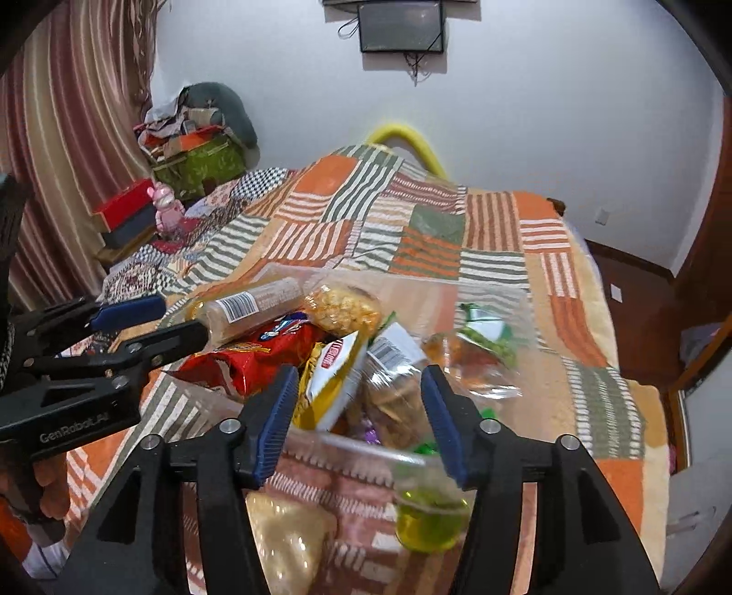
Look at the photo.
Q: Find a red bag. Give the pixel, then the depth in meters.
A: 256,353, 0.170 metres
Q: Quick one: depth of the pale packet at 288,540?
A: 0.118 metres.
